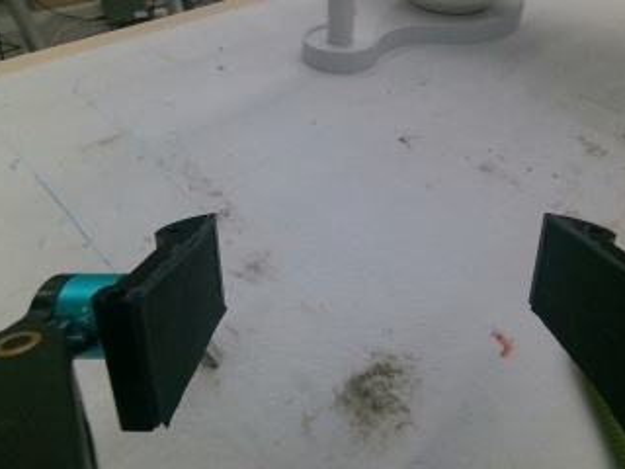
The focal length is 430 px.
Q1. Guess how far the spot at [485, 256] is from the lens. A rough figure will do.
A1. 19 cm.

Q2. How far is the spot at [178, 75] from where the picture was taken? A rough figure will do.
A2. 31 cm.

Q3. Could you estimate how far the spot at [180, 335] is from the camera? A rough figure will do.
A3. 8 cm.

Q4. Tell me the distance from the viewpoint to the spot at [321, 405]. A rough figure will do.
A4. 15 cm.

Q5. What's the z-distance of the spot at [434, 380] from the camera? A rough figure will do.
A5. 15 cm.

